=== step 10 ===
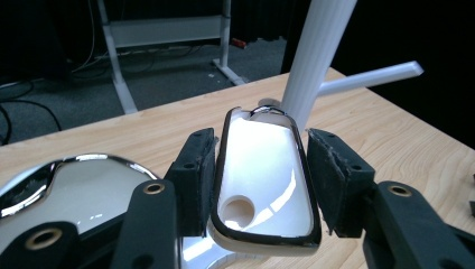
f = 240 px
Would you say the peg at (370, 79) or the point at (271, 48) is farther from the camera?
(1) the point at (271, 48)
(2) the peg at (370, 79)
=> 1
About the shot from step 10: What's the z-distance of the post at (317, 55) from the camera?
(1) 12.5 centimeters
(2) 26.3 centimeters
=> 1
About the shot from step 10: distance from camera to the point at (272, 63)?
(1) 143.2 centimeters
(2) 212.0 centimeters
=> 2
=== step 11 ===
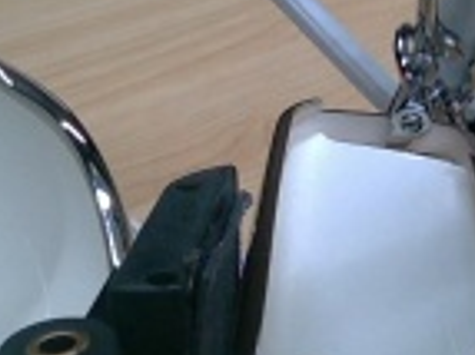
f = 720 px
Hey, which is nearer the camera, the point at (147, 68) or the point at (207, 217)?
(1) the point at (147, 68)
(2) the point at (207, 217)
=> 2
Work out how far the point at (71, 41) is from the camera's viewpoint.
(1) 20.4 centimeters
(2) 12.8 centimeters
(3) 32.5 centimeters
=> 3
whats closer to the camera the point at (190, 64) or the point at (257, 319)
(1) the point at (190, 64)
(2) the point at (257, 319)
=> 2
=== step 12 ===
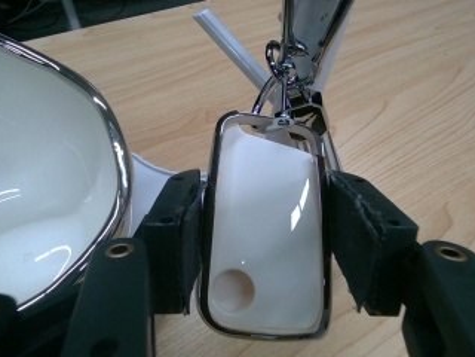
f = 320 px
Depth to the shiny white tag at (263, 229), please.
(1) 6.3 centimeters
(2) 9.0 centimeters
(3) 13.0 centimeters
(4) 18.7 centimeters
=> 2
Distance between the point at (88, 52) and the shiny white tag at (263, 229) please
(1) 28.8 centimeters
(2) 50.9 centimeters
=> 1
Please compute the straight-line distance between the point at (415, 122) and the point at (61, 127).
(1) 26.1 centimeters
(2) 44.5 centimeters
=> 1
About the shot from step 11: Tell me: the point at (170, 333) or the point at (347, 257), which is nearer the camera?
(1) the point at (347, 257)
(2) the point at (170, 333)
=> 2
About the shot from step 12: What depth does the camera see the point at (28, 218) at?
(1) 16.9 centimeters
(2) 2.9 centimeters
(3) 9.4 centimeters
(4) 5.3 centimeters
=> 1
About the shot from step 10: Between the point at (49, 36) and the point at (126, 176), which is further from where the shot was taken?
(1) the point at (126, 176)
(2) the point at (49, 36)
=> 2
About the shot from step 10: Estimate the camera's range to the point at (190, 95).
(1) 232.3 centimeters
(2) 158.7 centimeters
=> 2
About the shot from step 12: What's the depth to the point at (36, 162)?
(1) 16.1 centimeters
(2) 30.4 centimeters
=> 1
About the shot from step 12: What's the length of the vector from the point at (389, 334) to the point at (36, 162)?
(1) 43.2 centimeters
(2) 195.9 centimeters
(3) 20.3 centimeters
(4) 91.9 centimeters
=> 3
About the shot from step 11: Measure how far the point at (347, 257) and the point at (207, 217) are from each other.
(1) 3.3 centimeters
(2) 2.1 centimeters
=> 2
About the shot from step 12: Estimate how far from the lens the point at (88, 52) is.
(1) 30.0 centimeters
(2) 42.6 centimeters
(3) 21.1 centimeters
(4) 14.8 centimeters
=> 1
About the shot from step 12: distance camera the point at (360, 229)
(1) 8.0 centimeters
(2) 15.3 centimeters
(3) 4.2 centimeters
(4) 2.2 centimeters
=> 1
